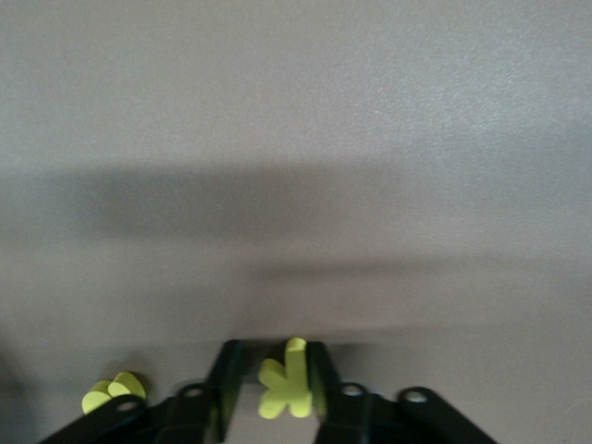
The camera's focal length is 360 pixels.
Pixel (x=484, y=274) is 0.0 cm above the table.
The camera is 13.9 cm above the table.
